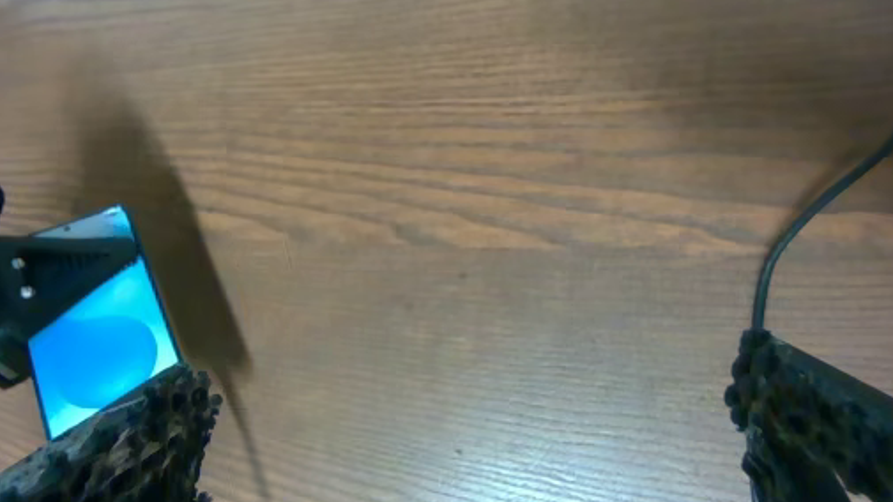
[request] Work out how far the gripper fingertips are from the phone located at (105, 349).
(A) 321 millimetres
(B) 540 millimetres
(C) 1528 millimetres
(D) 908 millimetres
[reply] A
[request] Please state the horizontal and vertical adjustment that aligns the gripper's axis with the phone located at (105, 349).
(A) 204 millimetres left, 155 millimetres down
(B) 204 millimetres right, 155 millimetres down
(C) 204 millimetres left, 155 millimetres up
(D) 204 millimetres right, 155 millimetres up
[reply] A
